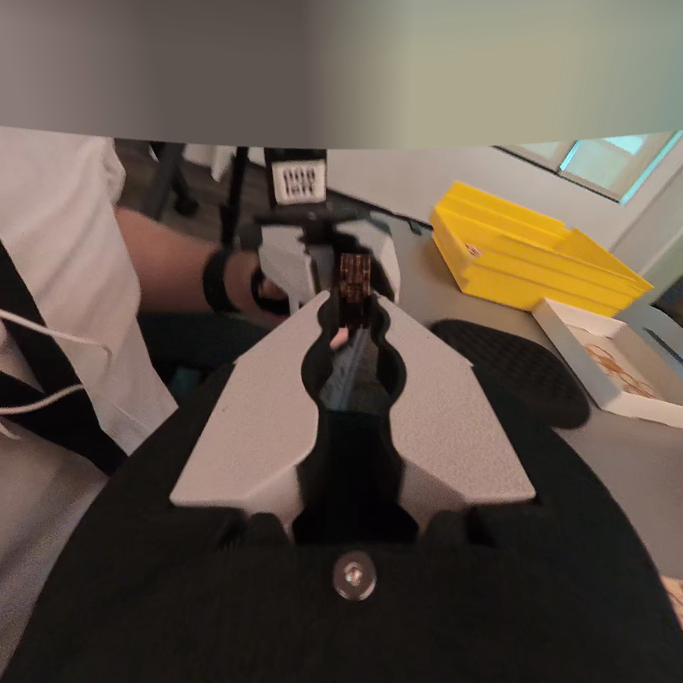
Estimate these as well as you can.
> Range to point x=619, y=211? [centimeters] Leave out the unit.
294.5
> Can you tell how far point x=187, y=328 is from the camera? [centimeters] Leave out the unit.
42.4
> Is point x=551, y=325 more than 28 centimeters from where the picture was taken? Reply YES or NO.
YES
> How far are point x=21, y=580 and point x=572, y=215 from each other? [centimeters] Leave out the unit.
370.4
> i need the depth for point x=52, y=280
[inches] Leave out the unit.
6.8
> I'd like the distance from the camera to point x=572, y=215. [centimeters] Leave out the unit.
295.1
